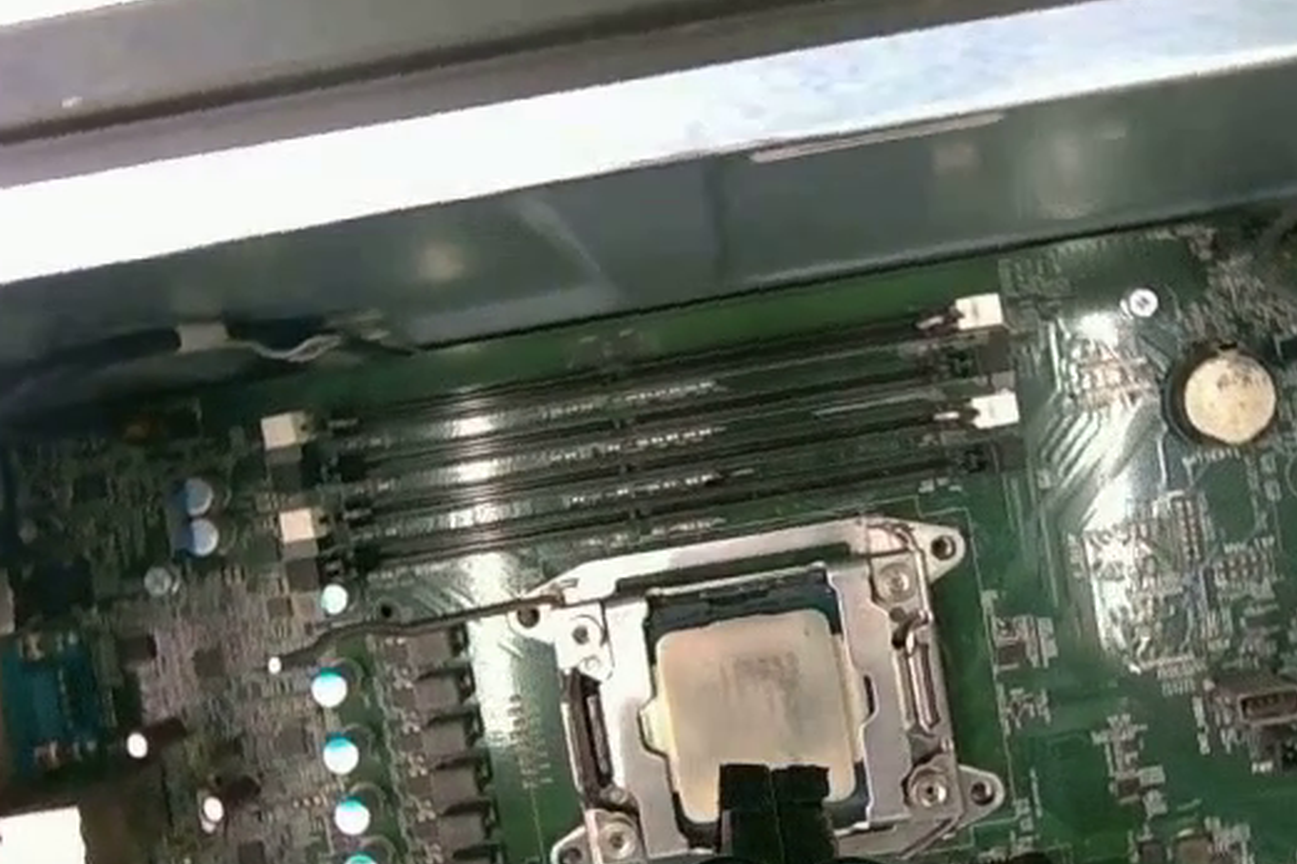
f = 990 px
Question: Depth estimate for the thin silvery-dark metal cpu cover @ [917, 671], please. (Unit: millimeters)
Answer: Approx. 214 millimeters.

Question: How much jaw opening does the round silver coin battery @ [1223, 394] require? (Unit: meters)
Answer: Approx. 0.023 meters.

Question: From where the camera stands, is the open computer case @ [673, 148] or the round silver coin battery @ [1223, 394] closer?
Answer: The open computer case.

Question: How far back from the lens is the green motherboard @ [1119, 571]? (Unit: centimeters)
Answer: Approx. 22.0 centimeters.

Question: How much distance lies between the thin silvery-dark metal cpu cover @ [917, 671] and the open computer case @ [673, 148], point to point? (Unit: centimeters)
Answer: Approx. 16.6 centimeters.

